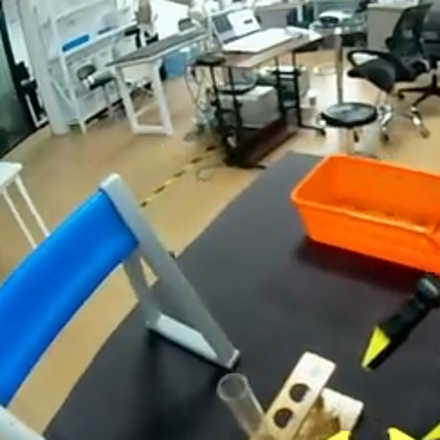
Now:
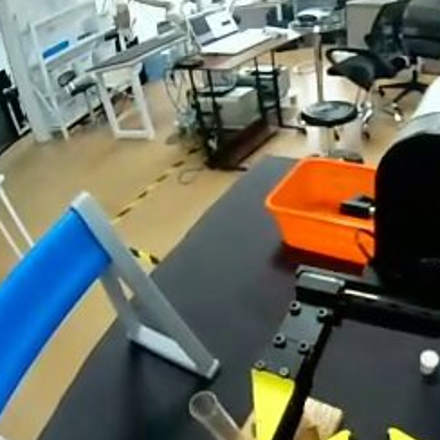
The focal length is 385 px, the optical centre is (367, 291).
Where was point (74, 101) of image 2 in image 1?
[93, 95]
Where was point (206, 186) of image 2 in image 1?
[224, 183]
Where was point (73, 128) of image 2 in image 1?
[90, 122]
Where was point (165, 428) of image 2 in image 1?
[179, 419]
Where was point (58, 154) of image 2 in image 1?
[75, 147]
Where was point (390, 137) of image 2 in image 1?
[408, 140]
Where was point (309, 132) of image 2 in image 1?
[328, 133]
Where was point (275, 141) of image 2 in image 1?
[293, 141]
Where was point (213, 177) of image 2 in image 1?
[231, 174]
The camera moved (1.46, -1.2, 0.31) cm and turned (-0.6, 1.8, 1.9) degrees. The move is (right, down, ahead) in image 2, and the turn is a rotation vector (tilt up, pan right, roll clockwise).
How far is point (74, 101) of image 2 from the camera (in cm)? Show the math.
Same point in image 1: (93, 95)
Lens distortion: too large to triangulate
Depth by eye ≈ 287.5 cm
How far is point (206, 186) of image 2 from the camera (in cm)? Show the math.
Same point in image 1: (224, 183)
Lens distortion: too large to triangulate
Depth by eye ≈ 208.3 cm
